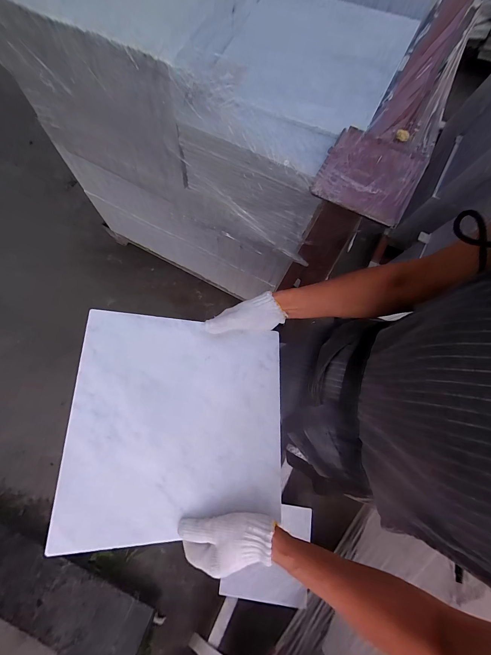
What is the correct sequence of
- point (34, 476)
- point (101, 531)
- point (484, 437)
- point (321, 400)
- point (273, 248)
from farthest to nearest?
point (34, 476), point (273, 248), point (321, 400), point (101, 531), point (484, 437)

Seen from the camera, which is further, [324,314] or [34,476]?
[34,476]

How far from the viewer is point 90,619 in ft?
3.728

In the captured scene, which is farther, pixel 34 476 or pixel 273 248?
pixel 34 476

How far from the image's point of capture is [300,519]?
104.4cm

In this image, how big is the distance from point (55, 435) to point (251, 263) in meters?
1.300

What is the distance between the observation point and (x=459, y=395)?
204 millimetres

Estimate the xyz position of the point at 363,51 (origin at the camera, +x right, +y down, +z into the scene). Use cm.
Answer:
(21.6, -50.5, 51.6)

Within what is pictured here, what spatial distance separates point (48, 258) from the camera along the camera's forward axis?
148.8 centimetres

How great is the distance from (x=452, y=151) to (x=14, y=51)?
1331mm

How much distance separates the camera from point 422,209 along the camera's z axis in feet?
3.249

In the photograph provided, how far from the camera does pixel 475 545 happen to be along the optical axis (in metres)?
0.188

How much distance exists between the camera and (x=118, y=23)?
450 millimetres

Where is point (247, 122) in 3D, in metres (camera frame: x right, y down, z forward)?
(0.003, -0.331, 0.455)

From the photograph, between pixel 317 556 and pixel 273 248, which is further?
pixel 273 248

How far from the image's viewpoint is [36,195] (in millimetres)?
1735

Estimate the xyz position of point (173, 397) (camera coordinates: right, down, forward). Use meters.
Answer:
(-0.108, 0.105, 0.422)

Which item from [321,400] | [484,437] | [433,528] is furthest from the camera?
[321,400]

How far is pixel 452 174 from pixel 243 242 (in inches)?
29.98

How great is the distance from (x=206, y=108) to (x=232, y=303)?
937mm

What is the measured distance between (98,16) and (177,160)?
230mm

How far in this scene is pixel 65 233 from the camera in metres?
1.563

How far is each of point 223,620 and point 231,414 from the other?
3.637 ft
